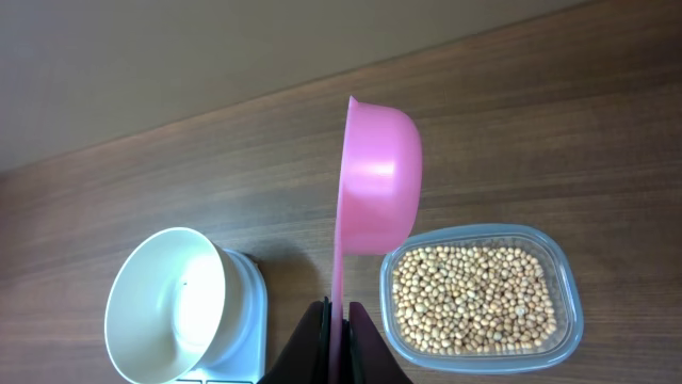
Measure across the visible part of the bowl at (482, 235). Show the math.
Real span ≈ 15.8 cm
Opposite edges: (382, 306), (576, 292)
Span in pixels = √((576 - 382)² + (306 - 292)²) = 195 px
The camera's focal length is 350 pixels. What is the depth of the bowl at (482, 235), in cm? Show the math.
Distance = focal length · real span / span in pixels = 350 · 15.8 / 195 = 28.4 cm
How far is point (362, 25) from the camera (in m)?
0.457
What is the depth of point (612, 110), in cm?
37.7
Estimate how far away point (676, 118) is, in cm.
35.2
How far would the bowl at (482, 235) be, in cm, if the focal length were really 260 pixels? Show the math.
Distance = focal length · real span / span in pixels = 260 · 15.8 / 195 = 21.1 cm
